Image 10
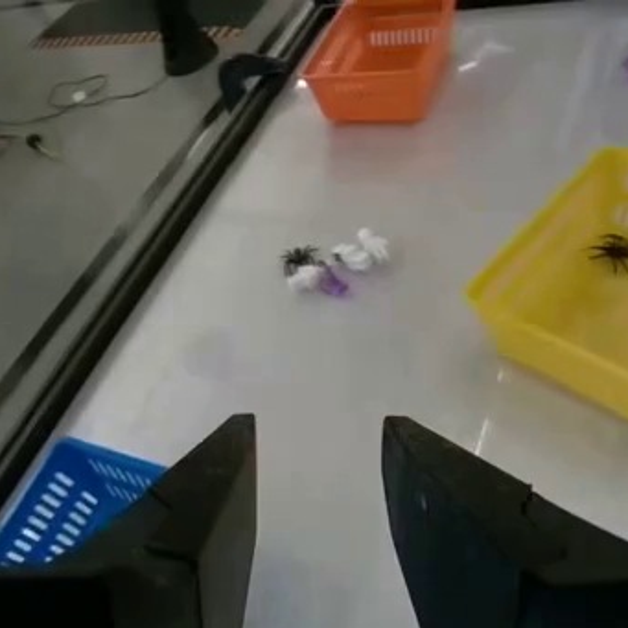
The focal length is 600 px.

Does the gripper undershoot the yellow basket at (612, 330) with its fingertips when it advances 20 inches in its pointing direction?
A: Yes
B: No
B: No
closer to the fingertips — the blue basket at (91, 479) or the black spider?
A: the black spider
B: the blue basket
B: the blue basket
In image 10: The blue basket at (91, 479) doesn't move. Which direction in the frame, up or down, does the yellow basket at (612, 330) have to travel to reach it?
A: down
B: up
A: down
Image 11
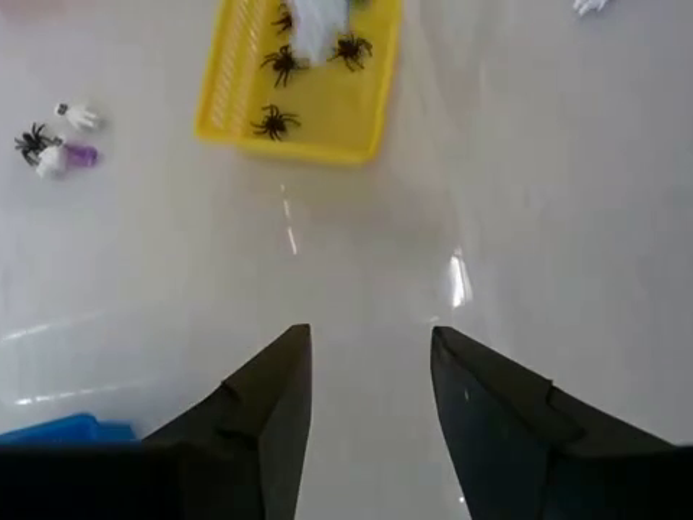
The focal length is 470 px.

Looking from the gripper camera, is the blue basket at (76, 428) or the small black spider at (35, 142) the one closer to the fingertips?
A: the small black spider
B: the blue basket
B: the blue basket
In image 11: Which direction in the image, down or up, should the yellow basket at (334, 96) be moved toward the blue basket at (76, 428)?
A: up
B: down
B: down
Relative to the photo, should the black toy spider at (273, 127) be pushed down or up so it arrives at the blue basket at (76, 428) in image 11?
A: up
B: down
B: down
